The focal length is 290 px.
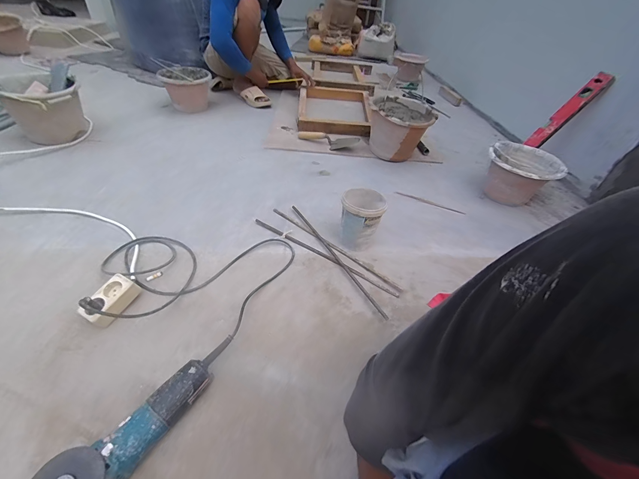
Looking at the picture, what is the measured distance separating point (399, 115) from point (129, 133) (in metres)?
1.152

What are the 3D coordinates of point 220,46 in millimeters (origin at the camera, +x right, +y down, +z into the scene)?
(-446, -869, 1286)

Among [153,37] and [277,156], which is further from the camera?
[153,37]

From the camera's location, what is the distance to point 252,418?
520 millimetres

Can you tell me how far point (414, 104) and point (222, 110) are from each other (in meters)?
0.927

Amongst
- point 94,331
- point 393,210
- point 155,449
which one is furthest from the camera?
point 393,210

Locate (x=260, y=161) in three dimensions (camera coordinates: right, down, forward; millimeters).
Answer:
(-237, -314, 1149)

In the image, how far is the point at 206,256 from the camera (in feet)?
2.484

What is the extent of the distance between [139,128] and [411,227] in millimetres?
1240

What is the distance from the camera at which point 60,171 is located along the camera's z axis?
3.267 ft

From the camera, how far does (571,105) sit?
44.08 inches

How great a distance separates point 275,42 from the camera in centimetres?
160.5

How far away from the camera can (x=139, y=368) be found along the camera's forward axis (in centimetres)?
56.2

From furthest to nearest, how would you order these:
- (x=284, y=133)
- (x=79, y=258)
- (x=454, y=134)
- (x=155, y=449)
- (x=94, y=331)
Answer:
(x=454, y=134) → (x=284, y=133) → (x=79, y=258) → (x=94, y=331) → (x=155, y=449)

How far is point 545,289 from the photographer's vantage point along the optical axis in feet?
0.450

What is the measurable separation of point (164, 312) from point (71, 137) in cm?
87.9

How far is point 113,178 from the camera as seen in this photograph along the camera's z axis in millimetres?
1015

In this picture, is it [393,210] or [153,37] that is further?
[153,37]

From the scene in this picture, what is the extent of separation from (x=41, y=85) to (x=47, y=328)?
3.411 ft

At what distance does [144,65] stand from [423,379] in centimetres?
226.3

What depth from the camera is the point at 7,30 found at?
1.749 metres

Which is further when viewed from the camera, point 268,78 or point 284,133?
point 268,78

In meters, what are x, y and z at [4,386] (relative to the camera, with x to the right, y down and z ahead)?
(-0.571, 0.267, 0.519)
